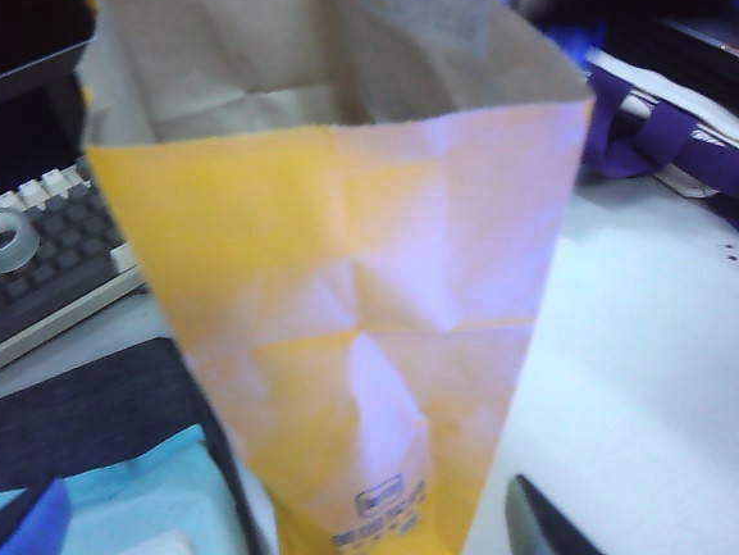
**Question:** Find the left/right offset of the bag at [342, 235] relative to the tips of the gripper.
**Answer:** 0.4 in to the right

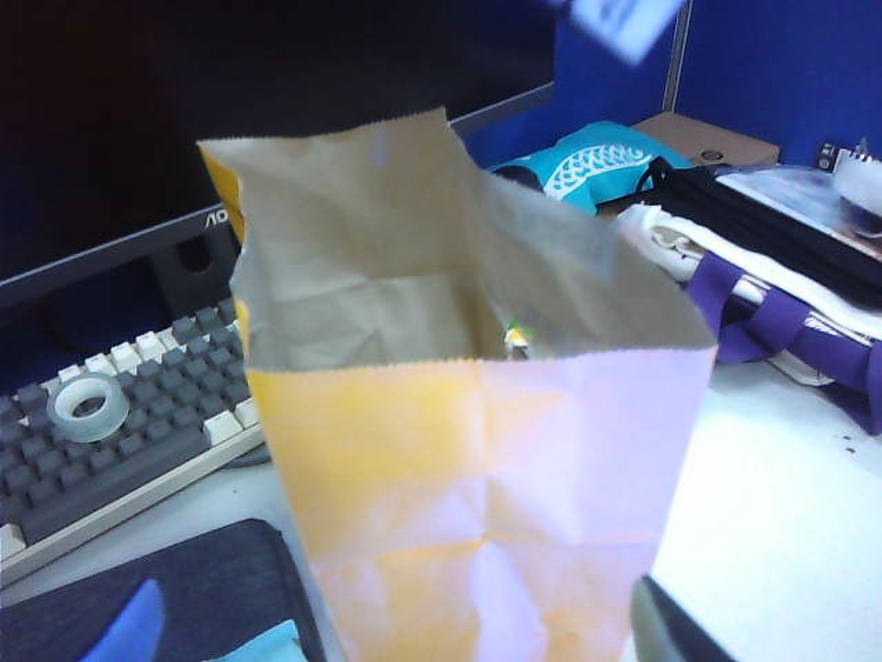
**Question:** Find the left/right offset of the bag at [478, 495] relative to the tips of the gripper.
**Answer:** 0.6 in to the right

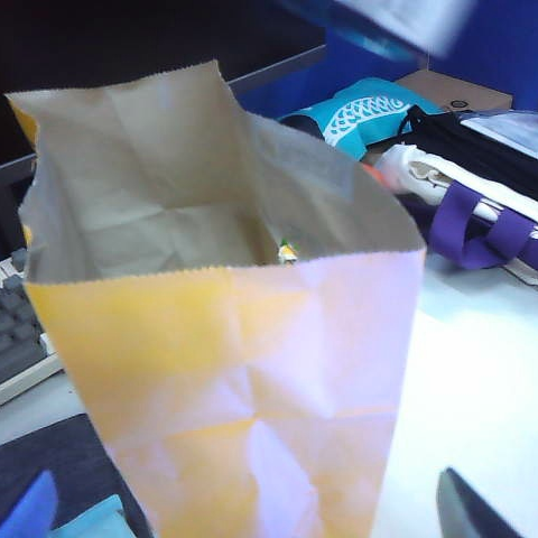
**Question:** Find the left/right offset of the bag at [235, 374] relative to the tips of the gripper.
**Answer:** 0.3 in to the left

